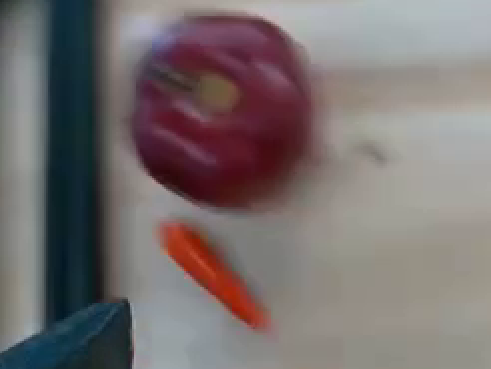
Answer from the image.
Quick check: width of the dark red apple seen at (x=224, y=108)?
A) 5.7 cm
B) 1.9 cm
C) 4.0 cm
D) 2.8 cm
A) 5.7 cm
